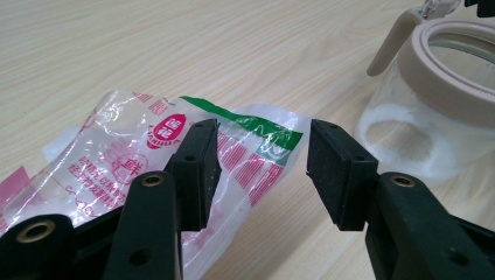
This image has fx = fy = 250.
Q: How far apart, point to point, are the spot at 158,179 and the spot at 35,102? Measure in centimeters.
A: 23.3
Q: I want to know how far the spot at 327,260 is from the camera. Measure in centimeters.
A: 16.2
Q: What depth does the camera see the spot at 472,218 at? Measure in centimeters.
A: 18.1
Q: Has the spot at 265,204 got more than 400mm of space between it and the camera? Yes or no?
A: No.
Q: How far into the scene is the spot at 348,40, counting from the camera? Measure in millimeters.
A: 305
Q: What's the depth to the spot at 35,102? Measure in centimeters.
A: 22.8
